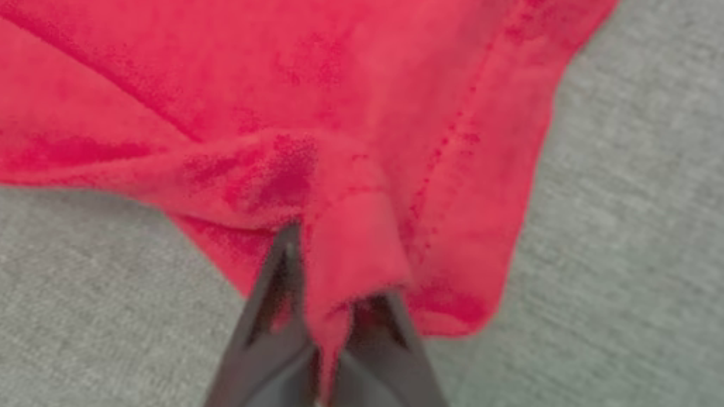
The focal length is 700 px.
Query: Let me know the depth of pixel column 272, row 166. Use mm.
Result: ~119 millimeters
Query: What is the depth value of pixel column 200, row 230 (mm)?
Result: ~129 millimeters
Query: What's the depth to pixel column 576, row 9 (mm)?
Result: ~136 millimeters
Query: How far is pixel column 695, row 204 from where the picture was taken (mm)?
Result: ~131 millimeters
